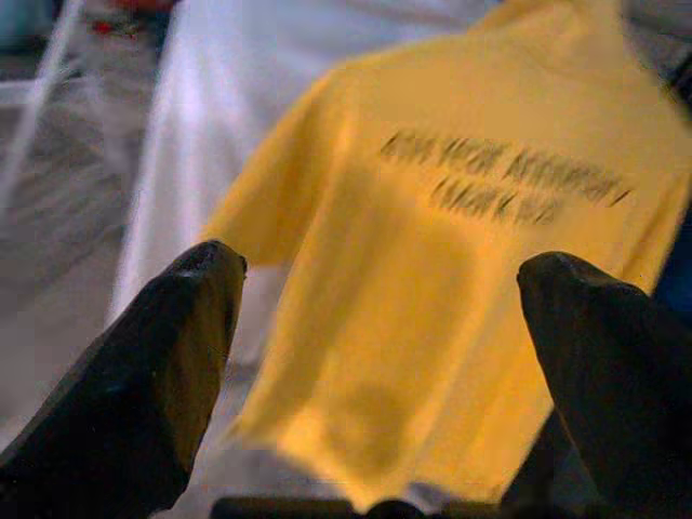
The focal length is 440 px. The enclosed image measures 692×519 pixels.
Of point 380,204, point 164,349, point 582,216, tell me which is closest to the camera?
point 164,349

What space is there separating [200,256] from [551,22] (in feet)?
1.05

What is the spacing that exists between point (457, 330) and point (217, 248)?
1.235 ft

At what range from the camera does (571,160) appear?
0.36m

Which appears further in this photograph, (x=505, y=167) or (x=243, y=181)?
(x=505, y=167)

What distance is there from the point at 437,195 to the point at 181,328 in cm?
31.3

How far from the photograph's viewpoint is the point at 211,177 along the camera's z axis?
463mm

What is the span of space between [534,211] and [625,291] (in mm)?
329

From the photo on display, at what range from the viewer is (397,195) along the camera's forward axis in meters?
0.35

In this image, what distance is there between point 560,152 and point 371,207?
6.35 inches

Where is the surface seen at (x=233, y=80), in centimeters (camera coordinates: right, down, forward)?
(-10.6, -16.4, 40.9)

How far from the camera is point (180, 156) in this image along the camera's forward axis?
1.469ft

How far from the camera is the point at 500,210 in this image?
1.225 feet

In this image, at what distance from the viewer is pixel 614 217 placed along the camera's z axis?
0.40 m

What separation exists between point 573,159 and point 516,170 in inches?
1.96

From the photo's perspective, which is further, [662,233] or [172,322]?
[662,233]

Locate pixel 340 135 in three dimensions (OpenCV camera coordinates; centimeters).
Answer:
(-0.4, -8.5, 31.0)

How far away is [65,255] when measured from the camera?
976 mm

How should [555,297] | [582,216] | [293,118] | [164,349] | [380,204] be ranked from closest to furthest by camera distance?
[164,349]
[555,297]
[293,118]
[380,204]
[582,216]

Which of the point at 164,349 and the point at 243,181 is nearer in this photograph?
the point at 164,349

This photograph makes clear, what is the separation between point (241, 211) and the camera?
0.32m

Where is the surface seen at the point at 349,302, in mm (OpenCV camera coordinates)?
(4, 43, 411)

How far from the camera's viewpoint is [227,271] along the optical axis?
93 mm
